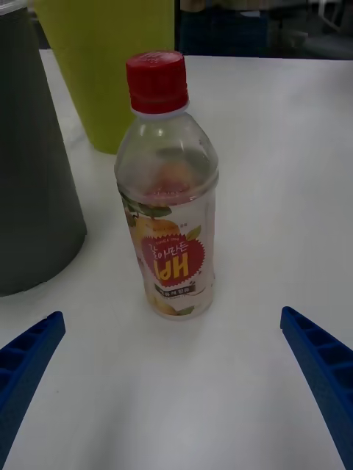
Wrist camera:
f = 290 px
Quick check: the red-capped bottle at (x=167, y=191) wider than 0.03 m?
yes
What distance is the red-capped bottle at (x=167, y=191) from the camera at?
0.169 m
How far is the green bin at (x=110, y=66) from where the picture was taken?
0.377 m
